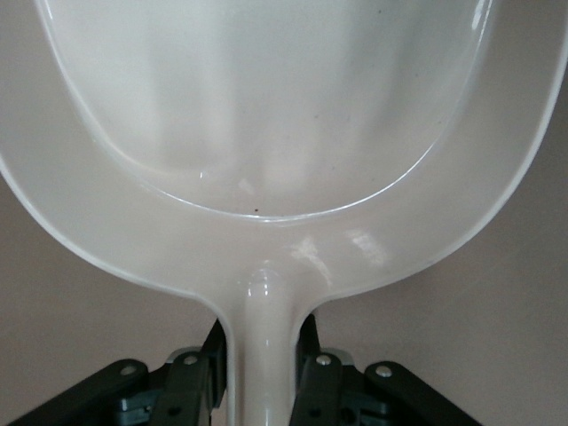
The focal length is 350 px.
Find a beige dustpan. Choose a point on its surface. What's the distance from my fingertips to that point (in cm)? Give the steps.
Where the fingertips would meet: at (265, 346), depth ~ 16.4 cm
Beige dustpan: at (266, 133), depth ~ 17.8 cm
Forward = object depth - fingertip depth = 17.8 - 16.4 = 1.4 cm
Right of the fingertips ~ 0.0 cm
Down from the fingertips ~ -10.5 cm
Straight-line distance = sqrt(forward**2 + right**2 + down**2) = sqrt(1.4**2 + 0.0**2 + (-10.5)**2) = 10.6 cm
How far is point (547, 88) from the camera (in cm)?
13.3
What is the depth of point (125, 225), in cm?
16.0
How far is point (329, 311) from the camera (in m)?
0.206
